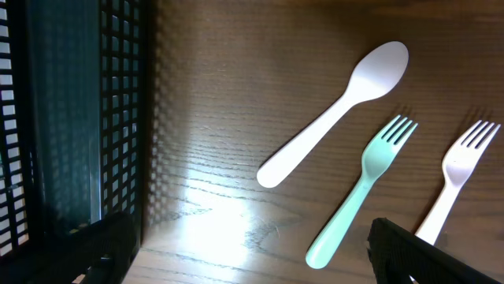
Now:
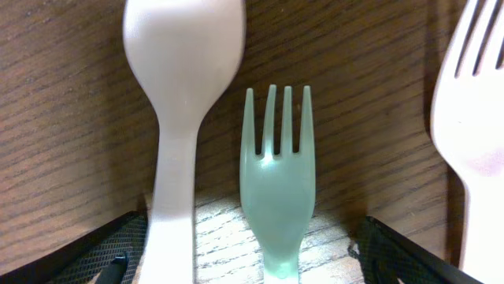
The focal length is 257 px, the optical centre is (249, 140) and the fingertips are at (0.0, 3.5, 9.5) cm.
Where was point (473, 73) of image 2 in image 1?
[467, 146]
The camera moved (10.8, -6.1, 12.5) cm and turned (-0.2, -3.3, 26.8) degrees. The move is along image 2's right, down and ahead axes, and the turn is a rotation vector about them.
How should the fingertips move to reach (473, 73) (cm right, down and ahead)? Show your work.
In image 1: (467, 146)
Lens distortion: small
Without the rotation = (467, 146) rotated by (0.2, 3.3, -26.8) degrees = (471, 38)
Parallax in y = 38 - 73 = -35 px
Pixels from centre = 38 - 140 = -102 px
Depth = (focal length × move down - pixels from centre × move ahead) / parallax = (257 × (-6.1) - (-102) × 12.5) / (-35) = (-1567.7 - (-1275)) / (-35) = -292.7 / (-35) = 8.4 cm
Right of the camera = (x - centre x) × depth / focal length = (473 - 249) × 8.4 / 257 = 7.3 cm
Down from the camera = (y - centre y) × depth / focal length = (73 - 140) × 8.4 / 257 = -2.2 cm
Offset = (right, down, depth) - fingertips = (7.3, -2.2, 8.4) - (0.0, 3.5, 9.5) = (7.3, -5.7, -1.1) cm
Between the fingers? no
